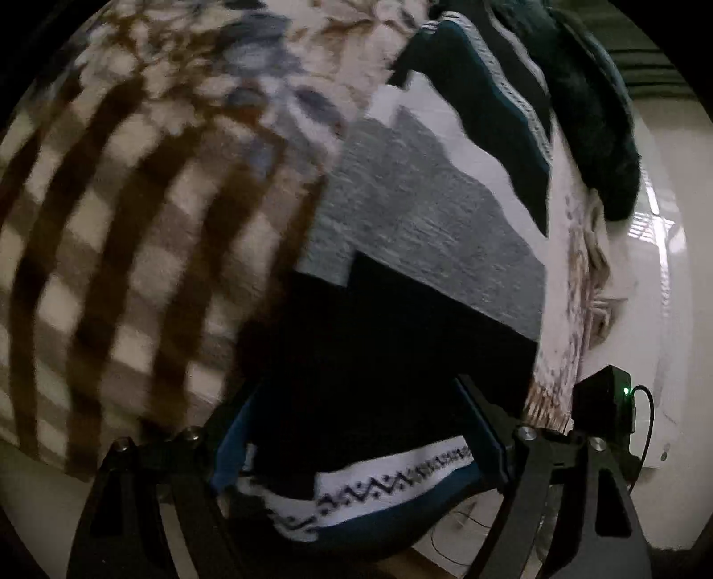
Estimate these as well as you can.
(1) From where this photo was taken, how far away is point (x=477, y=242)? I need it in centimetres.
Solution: Roughly 16.5 centimetres
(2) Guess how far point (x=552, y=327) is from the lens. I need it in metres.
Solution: Roughly 0.310 metres
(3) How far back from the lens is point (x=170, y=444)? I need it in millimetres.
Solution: Roughly 61 millimetres
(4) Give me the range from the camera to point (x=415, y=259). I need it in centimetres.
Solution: Roughly 13.7 centimetres
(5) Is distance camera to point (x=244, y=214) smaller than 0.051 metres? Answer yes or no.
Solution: No
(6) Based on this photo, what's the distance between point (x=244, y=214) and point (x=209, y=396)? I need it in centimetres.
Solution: Roughly 7.0 centimetres
